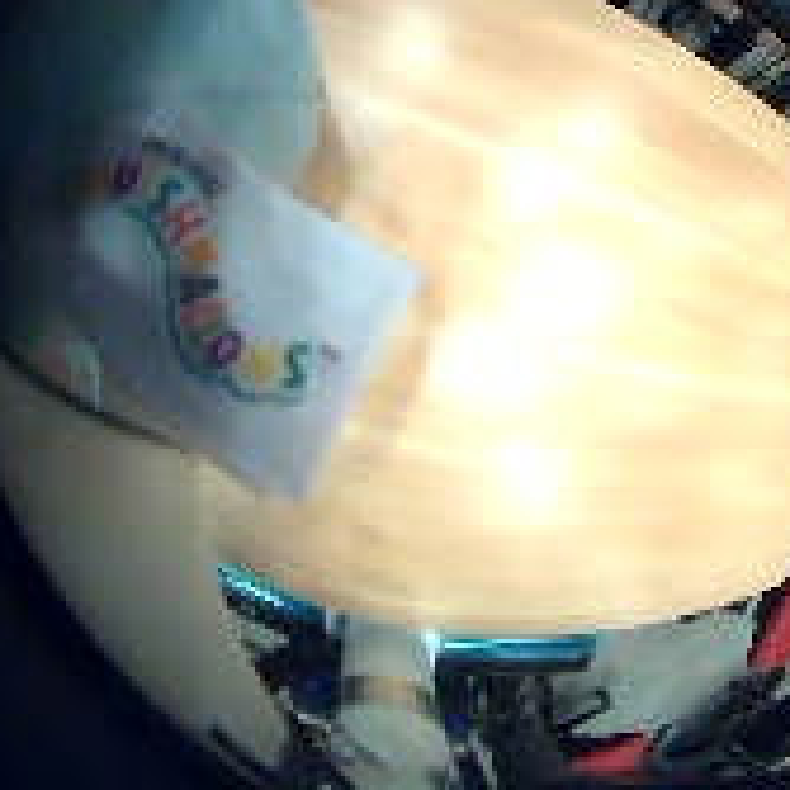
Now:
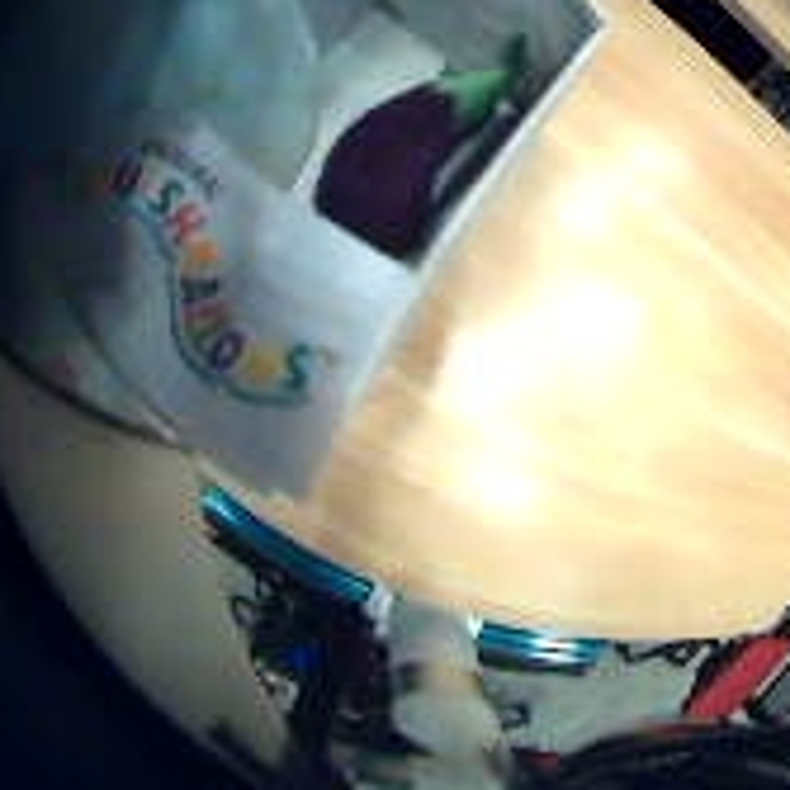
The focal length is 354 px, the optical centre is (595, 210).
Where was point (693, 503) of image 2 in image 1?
[621, 477]
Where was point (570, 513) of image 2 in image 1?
[459, 510]
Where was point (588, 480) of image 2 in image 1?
[467, 470]
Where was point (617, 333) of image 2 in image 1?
[450, 294]
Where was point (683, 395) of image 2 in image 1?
[561, 350]
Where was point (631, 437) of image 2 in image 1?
[504, 413]
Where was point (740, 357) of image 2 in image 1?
[633, 290]
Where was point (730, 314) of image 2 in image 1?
[606, 242]
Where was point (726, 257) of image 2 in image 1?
[584, 177]
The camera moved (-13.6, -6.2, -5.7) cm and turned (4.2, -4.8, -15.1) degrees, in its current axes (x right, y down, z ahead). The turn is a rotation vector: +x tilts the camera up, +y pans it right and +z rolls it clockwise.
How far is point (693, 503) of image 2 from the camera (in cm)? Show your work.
In image 1: (621, 477)
Lens distortion: too large to triangulate
Depth: about 33.0 cm
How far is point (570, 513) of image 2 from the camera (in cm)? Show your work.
In image 1: (459, 510)
Lens distortion: too large to triangulate
Depth: about 28.0 cm
